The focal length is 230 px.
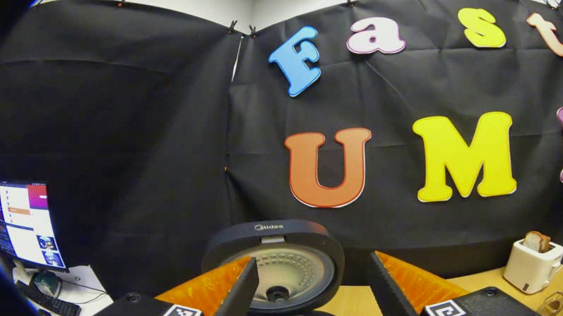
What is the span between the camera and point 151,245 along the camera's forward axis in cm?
70.8

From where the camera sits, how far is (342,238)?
0.688 meters

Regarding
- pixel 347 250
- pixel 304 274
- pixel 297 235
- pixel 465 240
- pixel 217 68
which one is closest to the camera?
pixel 297 235

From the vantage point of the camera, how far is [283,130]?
884mm

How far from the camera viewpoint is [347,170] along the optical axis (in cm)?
73.0

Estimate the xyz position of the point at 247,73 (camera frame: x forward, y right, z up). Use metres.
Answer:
(1.009, -0.176, 0.466)

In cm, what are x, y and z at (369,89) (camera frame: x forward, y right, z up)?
(71.6, 30.3, 27.9)

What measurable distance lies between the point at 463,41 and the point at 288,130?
794mm

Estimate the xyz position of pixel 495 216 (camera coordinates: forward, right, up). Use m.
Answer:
(0.422, 0.642, -0.206)

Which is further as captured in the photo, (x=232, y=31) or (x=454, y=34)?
(x=232, y=31)

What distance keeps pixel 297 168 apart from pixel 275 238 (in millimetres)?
562

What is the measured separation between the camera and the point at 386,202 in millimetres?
643

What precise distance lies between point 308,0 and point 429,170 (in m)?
1.380

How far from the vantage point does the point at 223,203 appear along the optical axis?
90.5cm

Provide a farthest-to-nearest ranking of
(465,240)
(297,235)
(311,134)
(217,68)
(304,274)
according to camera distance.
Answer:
(217,68)
(311,134)
(465,240)
(304,274)
(297,235)

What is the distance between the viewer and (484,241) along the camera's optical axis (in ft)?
1.419

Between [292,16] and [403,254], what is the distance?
1332 mm

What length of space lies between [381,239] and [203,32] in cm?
126.9

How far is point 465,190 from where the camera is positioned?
0.499 m

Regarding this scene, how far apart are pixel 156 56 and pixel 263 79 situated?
51.2cm

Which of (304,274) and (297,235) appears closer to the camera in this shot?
(297,235)

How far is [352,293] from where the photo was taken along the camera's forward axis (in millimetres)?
595
